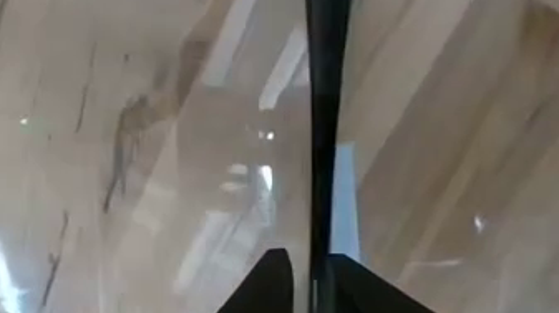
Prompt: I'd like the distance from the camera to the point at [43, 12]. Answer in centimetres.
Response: 12.6 centimetres

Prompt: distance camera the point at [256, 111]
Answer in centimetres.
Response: 12.3 centimetres

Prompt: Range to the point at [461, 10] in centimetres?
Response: 11.2 centimetres

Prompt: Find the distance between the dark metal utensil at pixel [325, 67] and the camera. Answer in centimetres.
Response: 11.8 centimetres

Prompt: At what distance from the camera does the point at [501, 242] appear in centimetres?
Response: 12.1 centimetres

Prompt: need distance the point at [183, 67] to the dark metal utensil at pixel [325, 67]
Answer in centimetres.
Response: 3.2 centimetres

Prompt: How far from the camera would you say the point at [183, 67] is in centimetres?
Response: 12.3 centimetres

